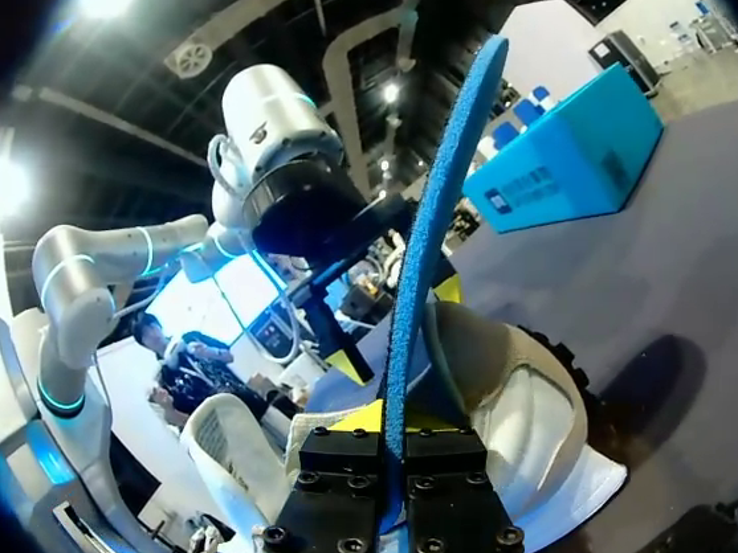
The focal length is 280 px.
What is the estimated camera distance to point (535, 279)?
292mm

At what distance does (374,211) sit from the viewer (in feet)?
0.66

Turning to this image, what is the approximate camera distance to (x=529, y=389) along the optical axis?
82 millimetres

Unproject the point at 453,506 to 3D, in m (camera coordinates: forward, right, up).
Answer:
(0.050, 0.020, -0.058)

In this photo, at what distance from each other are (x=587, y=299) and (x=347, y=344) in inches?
8.35

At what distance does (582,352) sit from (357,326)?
105.46 inches

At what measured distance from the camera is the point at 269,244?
181mm

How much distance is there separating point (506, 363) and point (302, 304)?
180mm

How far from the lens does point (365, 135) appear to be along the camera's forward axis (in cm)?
710.1

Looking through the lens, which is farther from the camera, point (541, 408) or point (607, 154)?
point (607, 154)

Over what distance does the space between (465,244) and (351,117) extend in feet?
21.92

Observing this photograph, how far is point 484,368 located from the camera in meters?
0.09

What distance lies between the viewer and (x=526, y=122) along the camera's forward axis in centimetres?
286.2

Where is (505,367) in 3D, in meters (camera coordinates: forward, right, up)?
(0.091, 0.050, -0.033)

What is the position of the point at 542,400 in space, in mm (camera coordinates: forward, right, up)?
(79, 62, -44)

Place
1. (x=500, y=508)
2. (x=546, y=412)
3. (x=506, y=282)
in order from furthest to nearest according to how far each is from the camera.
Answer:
(x=506, y=282)
(x=546, y=412)
(x=500, y=508)

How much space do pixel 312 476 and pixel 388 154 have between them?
826.8 centimetres

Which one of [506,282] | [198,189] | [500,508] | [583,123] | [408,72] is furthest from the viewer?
[408,72]

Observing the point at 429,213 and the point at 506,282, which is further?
the point at 506,282

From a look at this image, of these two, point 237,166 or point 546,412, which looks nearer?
point 546,412

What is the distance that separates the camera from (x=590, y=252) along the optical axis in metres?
0.23

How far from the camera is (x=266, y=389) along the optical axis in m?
3.22

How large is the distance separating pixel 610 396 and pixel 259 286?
1.93 m
